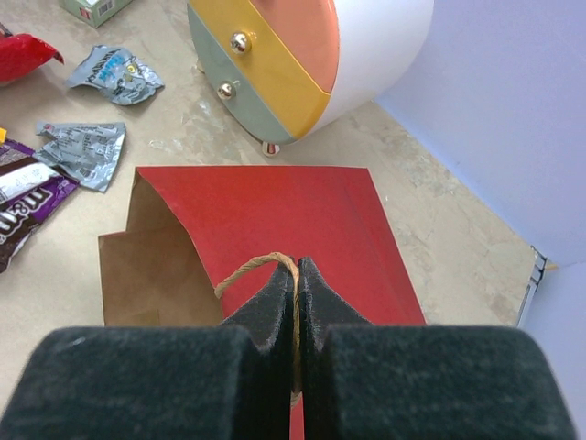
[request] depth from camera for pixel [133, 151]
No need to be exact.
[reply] ~44 cm
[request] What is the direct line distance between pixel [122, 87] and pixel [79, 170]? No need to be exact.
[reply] ~12 cm
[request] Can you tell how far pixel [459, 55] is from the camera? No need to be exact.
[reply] ~51 cm
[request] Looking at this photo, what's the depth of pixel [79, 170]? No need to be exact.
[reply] ~40 cm
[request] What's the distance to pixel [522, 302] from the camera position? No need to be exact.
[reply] ~59 cm
